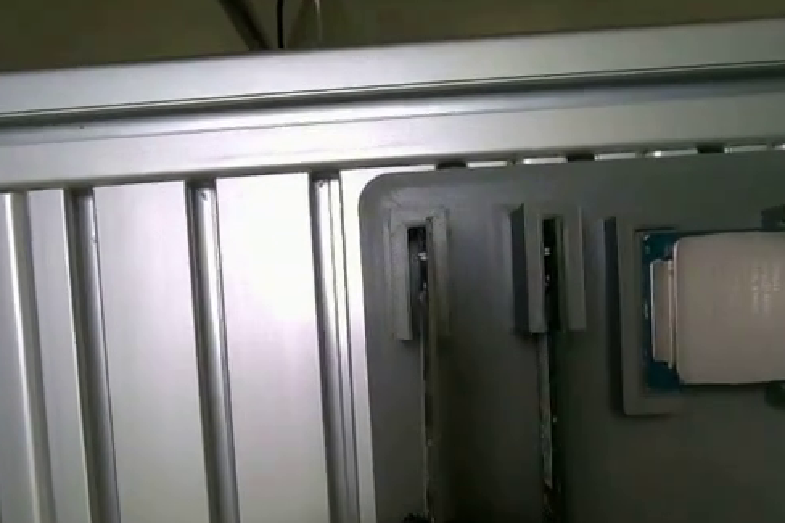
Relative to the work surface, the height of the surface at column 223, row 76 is 0.0 centimeters.
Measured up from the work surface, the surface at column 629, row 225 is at 1.8 centimeters.
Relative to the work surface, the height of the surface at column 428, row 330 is 3.0 centimeters.
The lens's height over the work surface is 20.0 centimeters.
